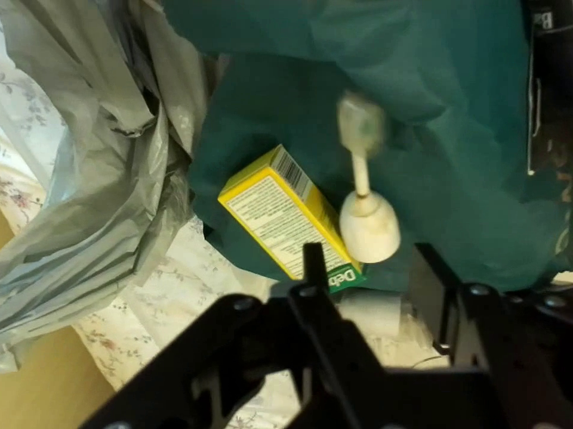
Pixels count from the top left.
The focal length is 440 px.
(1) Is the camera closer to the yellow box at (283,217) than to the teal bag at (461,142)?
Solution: no
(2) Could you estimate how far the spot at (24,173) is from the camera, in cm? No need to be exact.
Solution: 62 centimetres.
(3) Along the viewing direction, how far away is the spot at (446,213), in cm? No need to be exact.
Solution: It's 24 centimetres away.
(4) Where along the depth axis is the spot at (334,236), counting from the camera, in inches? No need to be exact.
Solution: Maybe 11 inches.
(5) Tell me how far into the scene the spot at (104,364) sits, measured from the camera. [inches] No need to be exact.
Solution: It's about 40 inches away.
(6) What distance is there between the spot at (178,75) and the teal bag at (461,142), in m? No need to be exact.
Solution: roughly 0.19 metres
